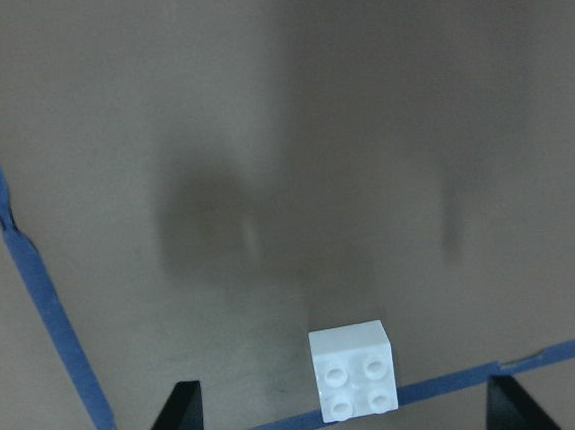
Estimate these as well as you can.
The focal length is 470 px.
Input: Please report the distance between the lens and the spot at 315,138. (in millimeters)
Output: Looks like 180mm.
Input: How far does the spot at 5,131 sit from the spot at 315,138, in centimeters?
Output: ~11.4cm
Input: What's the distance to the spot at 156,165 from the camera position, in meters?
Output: About 0.180m from the camera.
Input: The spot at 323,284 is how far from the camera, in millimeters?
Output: The spot at 323,284 sits about 198mm away.
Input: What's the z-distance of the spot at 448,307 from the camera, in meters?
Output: It's about 0.203m away.
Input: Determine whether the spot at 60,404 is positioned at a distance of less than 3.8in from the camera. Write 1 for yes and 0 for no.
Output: 0
